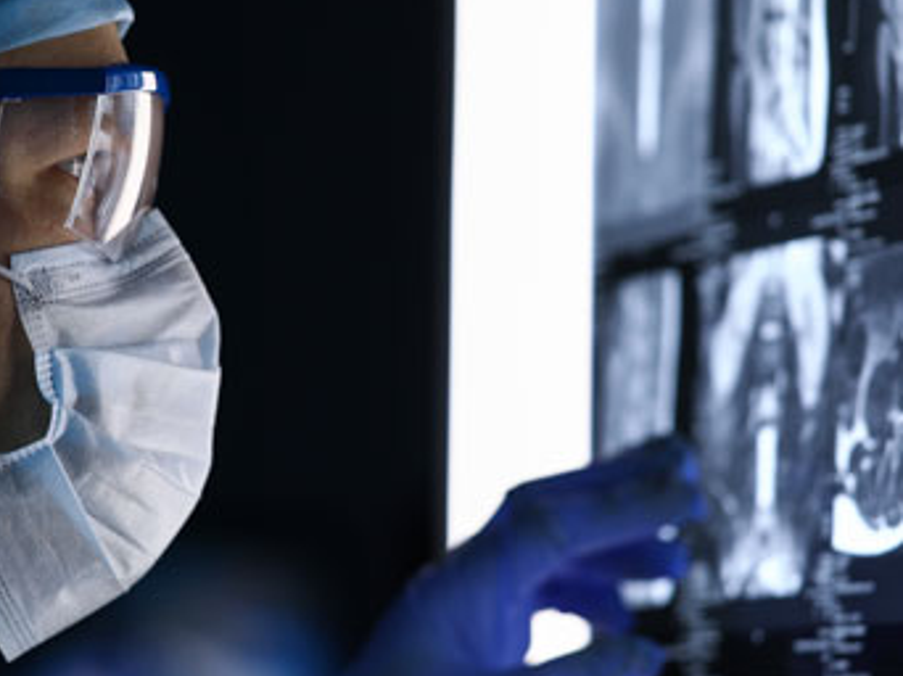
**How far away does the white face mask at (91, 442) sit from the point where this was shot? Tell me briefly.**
The estimated depth of the white face mask at (91, 442) from the camera is 0.864 m.

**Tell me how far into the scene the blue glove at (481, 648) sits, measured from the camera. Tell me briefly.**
From where the picture was taken, the blue glove at (481, 648) is about 0.918 m away.

